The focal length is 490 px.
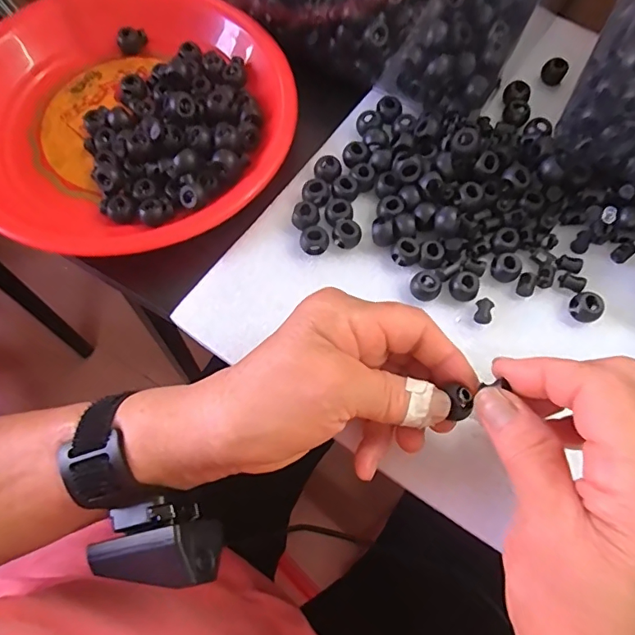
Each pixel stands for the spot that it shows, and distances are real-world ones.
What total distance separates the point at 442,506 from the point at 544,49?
1.138ft

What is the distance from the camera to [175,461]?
218mm

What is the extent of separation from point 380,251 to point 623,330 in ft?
0.490

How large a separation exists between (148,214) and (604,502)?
281 millimetres

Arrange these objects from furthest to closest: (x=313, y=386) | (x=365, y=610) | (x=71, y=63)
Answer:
(x=365, y=610) → (x=71, y=63) → (x=313, y=386)

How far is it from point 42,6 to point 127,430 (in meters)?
0.331

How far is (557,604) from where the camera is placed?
0.541 feet

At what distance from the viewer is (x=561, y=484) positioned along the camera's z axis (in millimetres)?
181

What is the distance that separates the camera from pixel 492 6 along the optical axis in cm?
34.7

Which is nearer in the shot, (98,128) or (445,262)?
(445,262)

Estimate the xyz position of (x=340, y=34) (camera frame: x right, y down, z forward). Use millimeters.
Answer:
(15, -191, 353)

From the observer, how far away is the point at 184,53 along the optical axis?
375 mm

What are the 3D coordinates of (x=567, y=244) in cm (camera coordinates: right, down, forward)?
(15.7, -4.5, 32.1)

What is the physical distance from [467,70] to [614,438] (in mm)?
264

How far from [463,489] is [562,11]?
1.228 feet

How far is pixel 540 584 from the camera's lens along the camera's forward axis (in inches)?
6.70

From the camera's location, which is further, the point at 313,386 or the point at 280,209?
the point at 280,209

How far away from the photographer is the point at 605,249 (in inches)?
12.59

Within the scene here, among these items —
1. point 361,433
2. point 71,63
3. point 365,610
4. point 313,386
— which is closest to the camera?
point 313,386

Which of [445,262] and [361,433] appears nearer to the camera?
[361,433]

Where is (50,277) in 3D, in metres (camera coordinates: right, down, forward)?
(-0.679, -0.099, 1.247)

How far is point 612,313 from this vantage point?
0.301 m

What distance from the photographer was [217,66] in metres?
0.369
